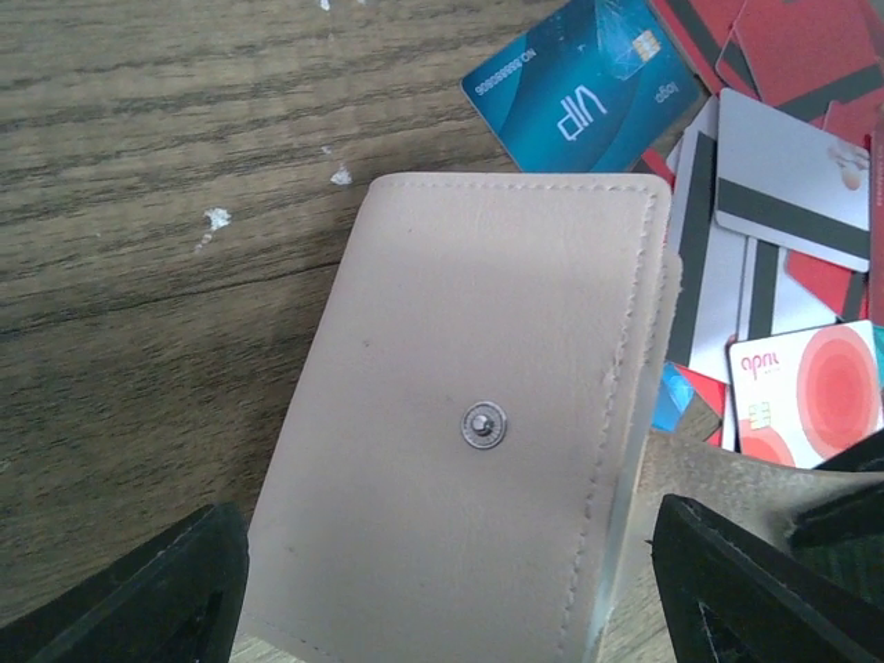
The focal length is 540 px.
- Suppose the red-and-white card @ (805, 386) and a cup placed at the exact middle of the image trade positions. Which way does the red-and-white card @ (805, 386) travel, left or right?
- left
- Cutting away the image from the bottom up, is the blue VIP card @ (584, 90) gone before the red-and-white card @ (805, 386)?
- no
- If every pixel's x is replaced by image width minus x, does the red-and-white card @ (805, 386) then sit to the right or left of the blue VIP card @ (584, 90)?
- left
- In image coordinates where y increases downward, which object has the bigger y value: the red-and-white card @ (805, 386) or the blue VIP card @ (584, 90)?
- the red-and-white card
- If a spotlight crossed the photo starting at the left edge, would it light the blue VIP card @ (584, 90) before or after lighting the centre?
- after
